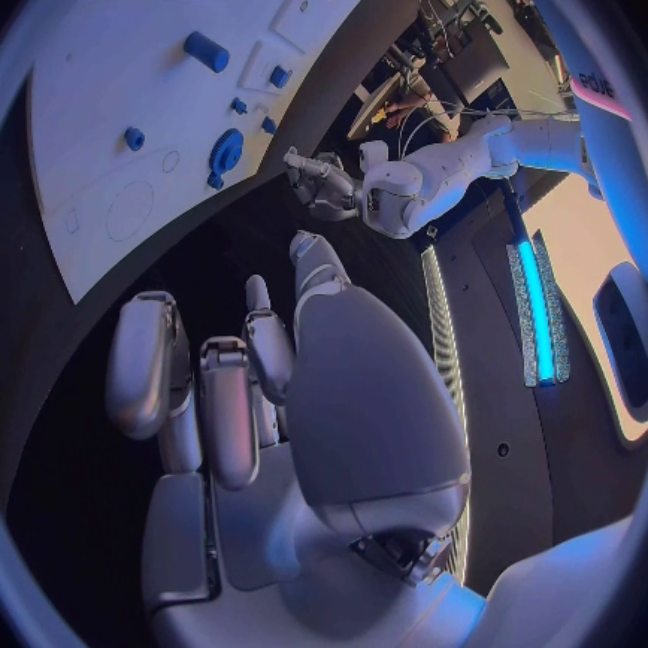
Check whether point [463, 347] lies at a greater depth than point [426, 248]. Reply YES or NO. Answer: NO
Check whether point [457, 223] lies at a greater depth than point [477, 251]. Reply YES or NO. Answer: YES
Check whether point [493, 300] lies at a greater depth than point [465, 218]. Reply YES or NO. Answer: NO
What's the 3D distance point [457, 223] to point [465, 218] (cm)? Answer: 12
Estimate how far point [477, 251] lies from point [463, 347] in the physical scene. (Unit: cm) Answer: 99
